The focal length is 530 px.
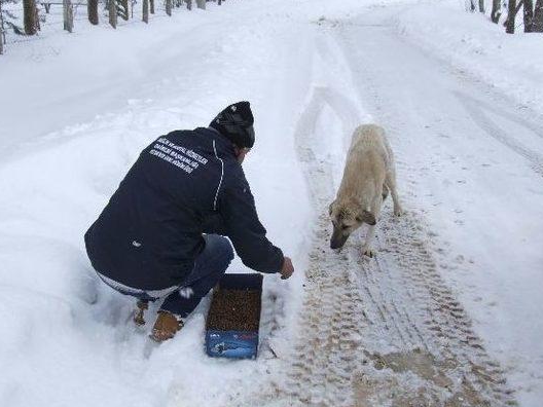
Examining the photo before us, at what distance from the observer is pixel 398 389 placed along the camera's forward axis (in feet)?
10.6

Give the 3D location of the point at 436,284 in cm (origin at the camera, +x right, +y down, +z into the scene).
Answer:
(136, 66, 436)

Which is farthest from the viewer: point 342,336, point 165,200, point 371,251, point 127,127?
point 127,127

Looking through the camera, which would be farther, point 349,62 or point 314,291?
point 349,62

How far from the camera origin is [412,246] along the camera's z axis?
4968 mm

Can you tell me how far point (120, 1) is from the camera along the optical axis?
20198 mm

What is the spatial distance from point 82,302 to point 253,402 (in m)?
1.41

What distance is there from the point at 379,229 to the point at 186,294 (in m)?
2.42

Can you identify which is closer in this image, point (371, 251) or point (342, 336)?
point (342, 336)

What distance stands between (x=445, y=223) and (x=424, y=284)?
46.7 inches

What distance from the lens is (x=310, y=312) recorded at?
13.1 feet

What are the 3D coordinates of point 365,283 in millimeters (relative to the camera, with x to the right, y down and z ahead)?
(782, 664, 4396)

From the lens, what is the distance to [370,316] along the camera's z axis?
156 inches

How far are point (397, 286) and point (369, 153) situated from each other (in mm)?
1401

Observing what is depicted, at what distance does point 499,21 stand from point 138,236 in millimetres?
26711

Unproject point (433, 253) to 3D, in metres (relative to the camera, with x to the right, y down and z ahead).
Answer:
(1.47, 0.45, 4.82)

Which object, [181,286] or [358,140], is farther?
[358,140]

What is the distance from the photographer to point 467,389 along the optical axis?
3258 mm

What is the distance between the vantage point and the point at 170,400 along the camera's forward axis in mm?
3092

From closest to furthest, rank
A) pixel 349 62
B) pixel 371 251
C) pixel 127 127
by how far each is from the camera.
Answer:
pixel 371 251, pixel 127 127, pixel 349 62

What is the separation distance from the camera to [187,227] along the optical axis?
3247mm

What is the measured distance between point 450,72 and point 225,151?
1099 cm

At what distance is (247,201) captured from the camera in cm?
327
